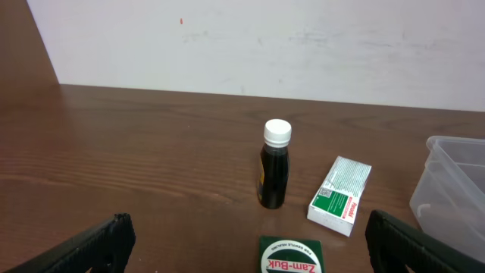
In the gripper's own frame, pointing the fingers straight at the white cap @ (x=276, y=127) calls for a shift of 0.04 meters right and 0.04 meters down.
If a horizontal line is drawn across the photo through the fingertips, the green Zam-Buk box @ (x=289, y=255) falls below it.
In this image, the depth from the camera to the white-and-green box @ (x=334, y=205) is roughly 0.29 meters.
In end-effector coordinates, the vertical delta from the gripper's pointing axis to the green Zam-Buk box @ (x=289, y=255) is 0.13 meters down.
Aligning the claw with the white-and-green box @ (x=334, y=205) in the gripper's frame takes 0.11 meters right and 0.13 meters down.
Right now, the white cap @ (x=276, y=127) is 0.18 meters from the gripper tips.
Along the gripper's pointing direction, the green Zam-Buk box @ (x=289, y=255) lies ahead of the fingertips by 0.09 meters.
